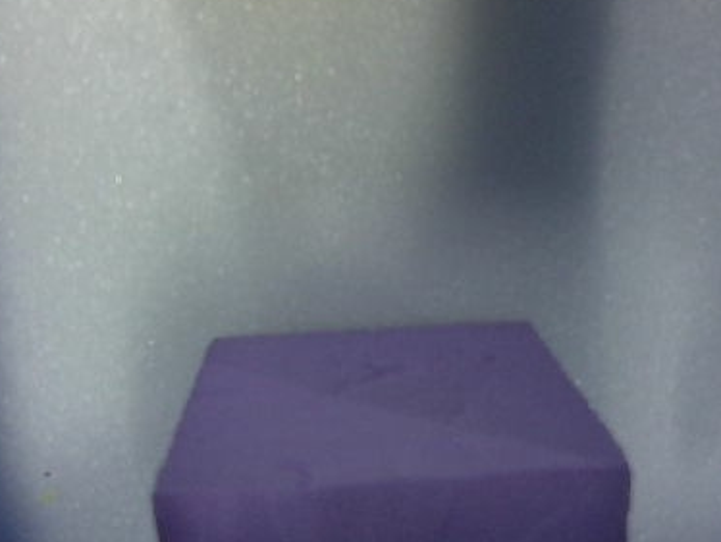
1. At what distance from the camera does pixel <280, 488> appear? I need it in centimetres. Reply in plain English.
Pixel <280, 488> is at a depth of 10.8 cm.
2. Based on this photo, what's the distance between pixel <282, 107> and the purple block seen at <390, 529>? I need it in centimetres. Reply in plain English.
Going straight from pixel <282, 107> to the purple block seen at <390, 529> covers 7.9 cm.
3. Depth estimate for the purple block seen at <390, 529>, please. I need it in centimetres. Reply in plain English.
Measured from the camera, the purple block seen at <390, 529> is 11.0 cm away.
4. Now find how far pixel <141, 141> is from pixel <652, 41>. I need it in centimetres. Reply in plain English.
Straight-line distance, pixel <652, 41> to pixel <141, 141>: 9.1 cm.
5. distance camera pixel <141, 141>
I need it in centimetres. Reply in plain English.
From where the picture was taken, pixel <141, 141> is about 15.8 cm away.
